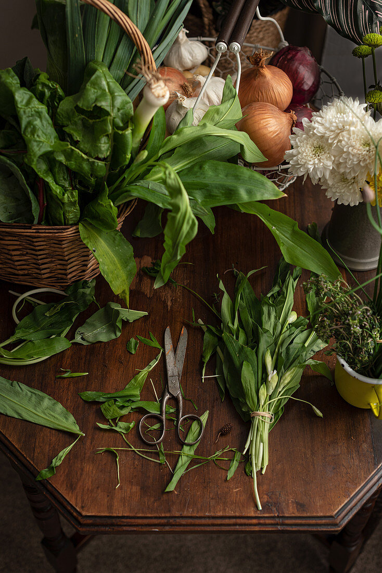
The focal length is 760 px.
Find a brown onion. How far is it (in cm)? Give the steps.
Location: (268, 131)
Edge pixels: (254, 102), (281, 162)
Apparent size = √((281 − 254)² + (162 − 102)²) = 66 px
Physical size ≈ 9.3 cm
Distance = focal length × physical size / apparent size = 760 × 9.3 / 66 = 107.1 cm
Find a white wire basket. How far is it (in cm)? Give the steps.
Location: (232, 69)
Edge pixels: (242, 45), (295, 179)
Apparent size = √((295 − 242)² + (179 − 45)²) = 144 px
Physical size ≈ 26.4 cm
Distance = focal length × physical size / apparent size = 760 × 26.4 / 144 = 139.3 cm
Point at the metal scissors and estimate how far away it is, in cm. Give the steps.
Location: (172, 388)
Edge pixels: (160, 442), (183, 326)
Apparent size = √((183 − 160)² + (442 − 326)²) = 118 px
Physical size ≈ 15.6 cm
Distance = focal length × physical size / apparent size = 760 × 15.6 / 118 = 100.5 cm
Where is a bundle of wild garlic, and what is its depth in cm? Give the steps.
Location: (260, 357)
Edge pixels: (257, 506), (283, 259)
Apparent size = √((283 − 257)² + (506 − 259)²) = 248 px
Physical size ≈ 32.6 cm
Distance = focal length × physical size / apparent size = 760 × 32.6 / 248 = 99.9 cm
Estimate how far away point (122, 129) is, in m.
0.93
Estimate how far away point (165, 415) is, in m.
0.96
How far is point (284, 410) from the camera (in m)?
0.97
